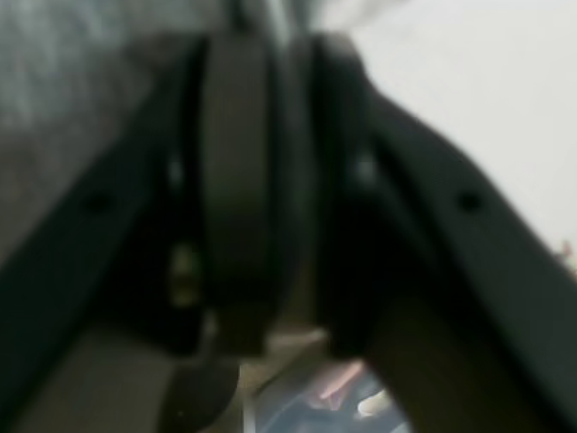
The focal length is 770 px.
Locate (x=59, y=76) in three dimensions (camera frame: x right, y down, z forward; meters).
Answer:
(-0.033, -0.021, 0.111)

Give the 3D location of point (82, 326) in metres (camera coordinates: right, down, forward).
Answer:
(-0.018, 0.009, 0.070)

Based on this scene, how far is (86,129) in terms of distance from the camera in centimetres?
11.4

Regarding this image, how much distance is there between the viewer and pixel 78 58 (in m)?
0.111

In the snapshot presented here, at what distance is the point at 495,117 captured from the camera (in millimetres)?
126

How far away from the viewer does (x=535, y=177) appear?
0.428ft

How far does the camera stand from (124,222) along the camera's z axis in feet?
0.266

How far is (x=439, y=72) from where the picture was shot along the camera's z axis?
12.3 centimetres

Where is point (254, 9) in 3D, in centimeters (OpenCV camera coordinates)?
(-0.5, -2.9, 10.6)

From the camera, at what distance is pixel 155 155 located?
9.1 cm

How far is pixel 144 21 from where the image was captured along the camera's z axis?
0.359 feet

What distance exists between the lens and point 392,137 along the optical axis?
0.093m
